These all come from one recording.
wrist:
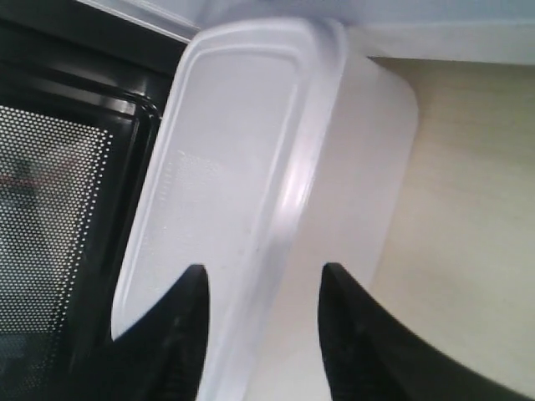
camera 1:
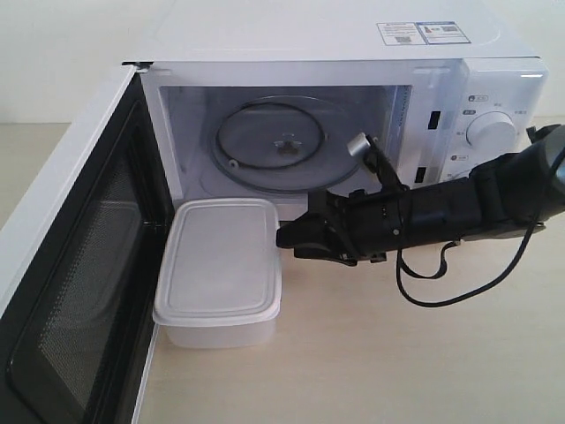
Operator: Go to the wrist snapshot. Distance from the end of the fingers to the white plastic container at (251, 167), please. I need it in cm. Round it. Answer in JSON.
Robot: {"value_cm": 6}
